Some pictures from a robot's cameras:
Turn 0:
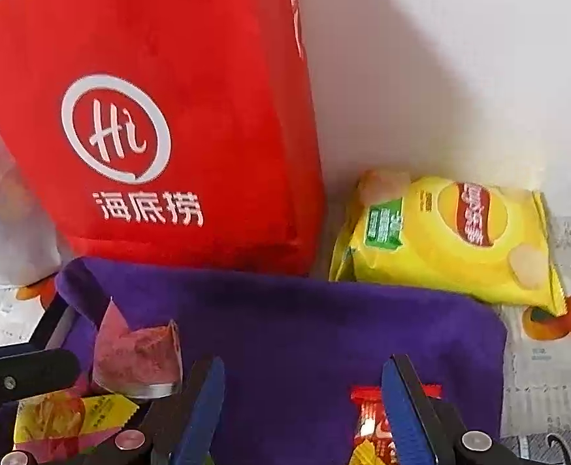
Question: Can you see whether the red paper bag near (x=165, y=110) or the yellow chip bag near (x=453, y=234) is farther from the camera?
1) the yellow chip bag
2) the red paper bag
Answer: 1

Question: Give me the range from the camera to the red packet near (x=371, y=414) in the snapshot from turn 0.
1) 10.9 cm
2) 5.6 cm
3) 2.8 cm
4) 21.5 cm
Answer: 4

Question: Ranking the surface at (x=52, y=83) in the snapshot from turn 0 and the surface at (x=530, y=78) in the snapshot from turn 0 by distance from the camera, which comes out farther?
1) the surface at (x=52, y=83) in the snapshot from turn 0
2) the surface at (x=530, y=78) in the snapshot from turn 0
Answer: 2

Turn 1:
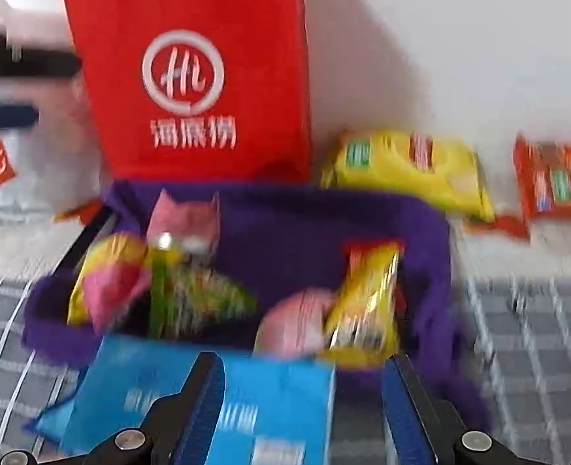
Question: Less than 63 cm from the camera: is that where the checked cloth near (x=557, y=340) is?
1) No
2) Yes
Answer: 2

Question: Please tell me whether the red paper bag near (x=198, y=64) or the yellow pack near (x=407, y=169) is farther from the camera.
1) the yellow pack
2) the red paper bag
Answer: 1

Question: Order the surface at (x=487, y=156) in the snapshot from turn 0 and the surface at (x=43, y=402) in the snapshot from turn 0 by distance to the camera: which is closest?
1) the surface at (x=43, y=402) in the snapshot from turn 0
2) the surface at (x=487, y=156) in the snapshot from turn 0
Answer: 1

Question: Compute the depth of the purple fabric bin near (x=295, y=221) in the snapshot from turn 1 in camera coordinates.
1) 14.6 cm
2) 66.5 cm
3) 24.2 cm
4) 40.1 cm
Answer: 4

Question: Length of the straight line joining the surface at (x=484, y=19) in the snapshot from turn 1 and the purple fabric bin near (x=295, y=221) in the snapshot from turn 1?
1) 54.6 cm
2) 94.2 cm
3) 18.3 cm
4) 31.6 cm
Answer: 4

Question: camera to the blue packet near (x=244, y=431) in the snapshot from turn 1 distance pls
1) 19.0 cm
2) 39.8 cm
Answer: 1

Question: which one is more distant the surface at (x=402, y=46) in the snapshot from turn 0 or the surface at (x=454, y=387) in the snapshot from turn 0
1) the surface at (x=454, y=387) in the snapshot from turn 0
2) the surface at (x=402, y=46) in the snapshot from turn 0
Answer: 2

